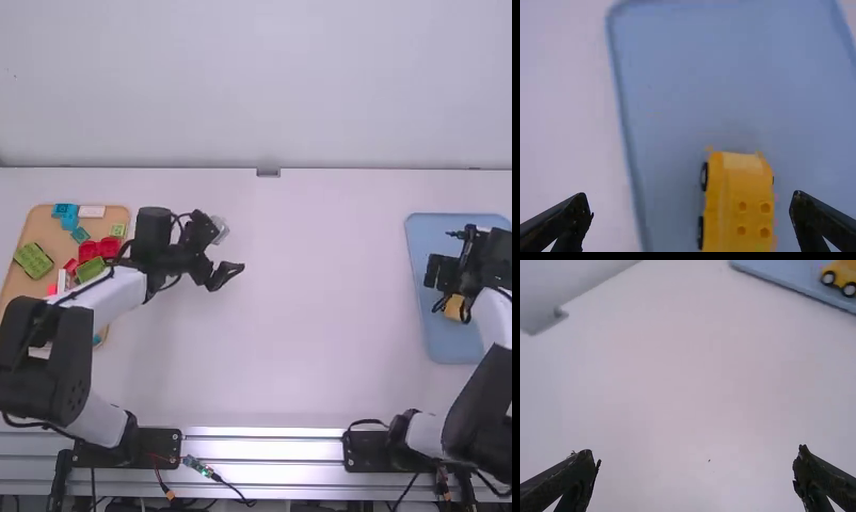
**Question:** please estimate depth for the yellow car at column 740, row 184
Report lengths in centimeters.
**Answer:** 14.0 centimeters

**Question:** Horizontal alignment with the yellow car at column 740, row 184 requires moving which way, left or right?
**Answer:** Right

